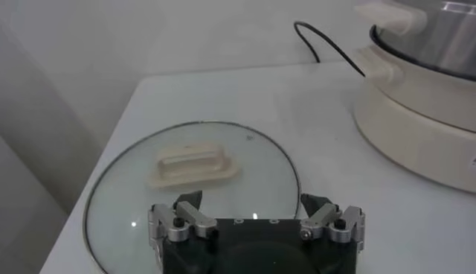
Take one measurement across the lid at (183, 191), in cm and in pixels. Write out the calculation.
Actual size ~ 28.7 cm
Opposite edges: (83, 231), (283, 152)
Apparent size = sqrt((283 - 83)**2 + (231 - 152)**2) = 215 px
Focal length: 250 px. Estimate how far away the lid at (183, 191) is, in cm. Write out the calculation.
Depth = focal length * actual size / apparent size = 250 * 28.7 / 215 = 33.4 cm
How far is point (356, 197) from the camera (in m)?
0.319
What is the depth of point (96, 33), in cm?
54.9
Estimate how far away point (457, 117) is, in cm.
27.5
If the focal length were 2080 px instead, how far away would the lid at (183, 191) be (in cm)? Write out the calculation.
Depth = focal length * actual size / apparent size = 2080 * 28.7 / 215 = 277.7 cm
